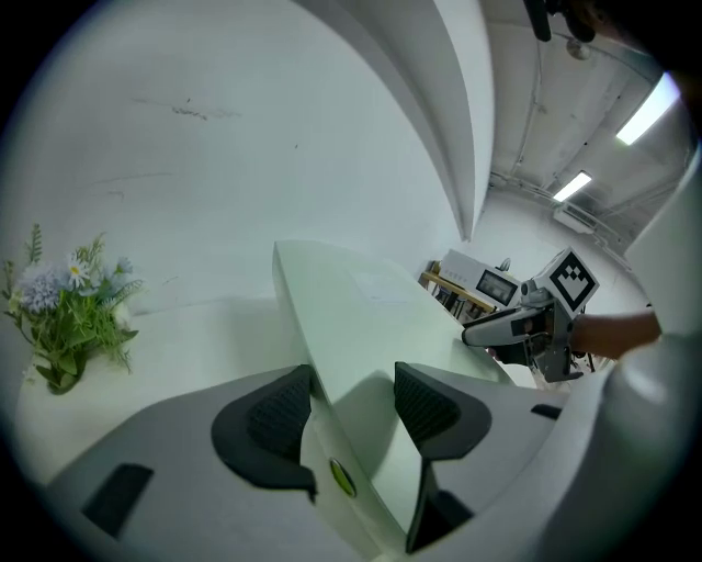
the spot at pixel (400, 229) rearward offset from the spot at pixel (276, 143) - 46.6 cm.
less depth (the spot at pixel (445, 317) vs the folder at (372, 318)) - The folder at (372, 318).
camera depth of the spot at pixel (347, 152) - 31.4 cm.
